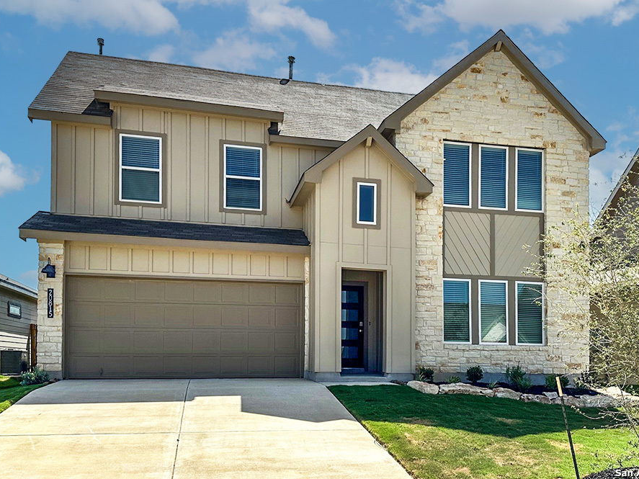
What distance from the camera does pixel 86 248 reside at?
13.9 meters

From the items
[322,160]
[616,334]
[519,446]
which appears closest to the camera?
[616,334]

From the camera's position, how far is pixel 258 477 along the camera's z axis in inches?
281

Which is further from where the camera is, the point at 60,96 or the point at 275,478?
the point at 60,96

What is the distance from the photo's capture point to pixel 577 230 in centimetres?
712

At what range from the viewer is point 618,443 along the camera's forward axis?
29.0 ft

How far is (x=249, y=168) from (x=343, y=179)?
233 centimetres

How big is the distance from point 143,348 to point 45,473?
696cm

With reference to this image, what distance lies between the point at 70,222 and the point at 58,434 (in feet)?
19.6

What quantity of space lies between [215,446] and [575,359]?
981 cm

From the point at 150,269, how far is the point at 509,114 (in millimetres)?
8428

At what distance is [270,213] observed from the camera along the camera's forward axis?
15254mm

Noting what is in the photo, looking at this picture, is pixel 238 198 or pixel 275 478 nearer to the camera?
pixel 275 478

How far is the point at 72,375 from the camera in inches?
547

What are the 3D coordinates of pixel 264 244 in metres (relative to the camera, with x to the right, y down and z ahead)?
(-1.11, 0.10, 14.12)

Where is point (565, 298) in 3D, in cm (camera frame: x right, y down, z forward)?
(541, 130, 1523)

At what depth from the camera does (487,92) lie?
15409mm

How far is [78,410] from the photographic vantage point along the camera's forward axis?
405 inches

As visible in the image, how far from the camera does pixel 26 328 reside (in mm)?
23634

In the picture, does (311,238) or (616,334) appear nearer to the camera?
(616,334)

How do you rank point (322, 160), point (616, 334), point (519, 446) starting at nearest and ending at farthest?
point (616, 334), point (519, 446), point (322, 160)

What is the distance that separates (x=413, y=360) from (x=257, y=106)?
248 inches

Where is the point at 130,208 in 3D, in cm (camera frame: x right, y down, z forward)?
(-390, -64, 1461)
